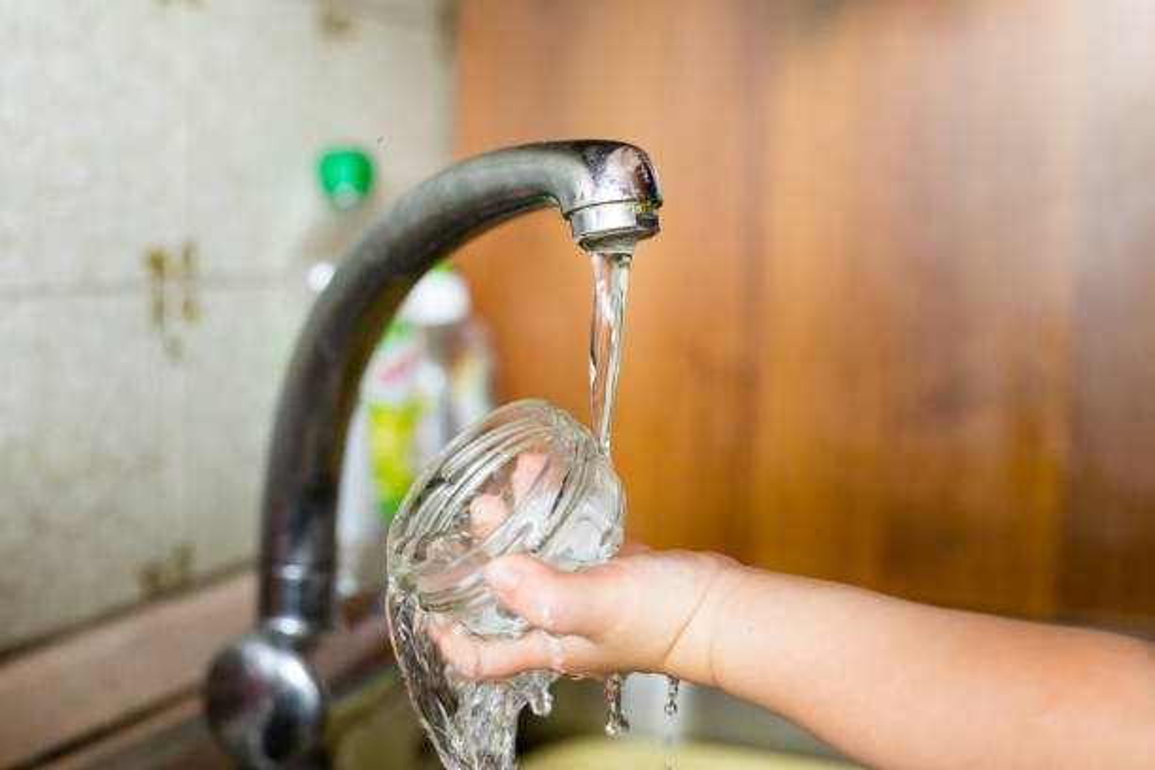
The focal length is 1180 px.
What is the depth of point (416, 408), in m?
0.97
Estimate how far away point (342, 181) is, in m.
0.91
